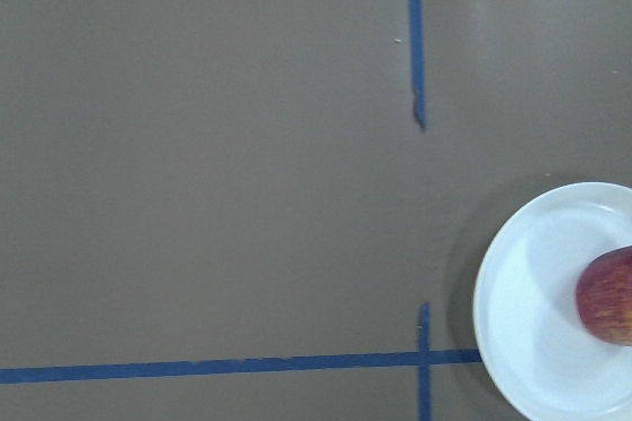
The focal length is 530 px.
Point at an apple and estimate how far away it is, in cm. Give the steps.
Location: (607, 294)
Endpoints: (603, 255), (603, 340)
Span in the image = 340 − 255 = 85 px
True span ≈ 5.8 cm
Depth = focal length × true span ÷ span in the image = 530 × 5.8 ÷ 85 = 36.2 cm
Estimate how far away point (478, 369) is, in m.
0.365
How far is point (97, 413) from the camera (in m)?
0.348
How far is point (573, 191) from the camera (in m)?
0.365
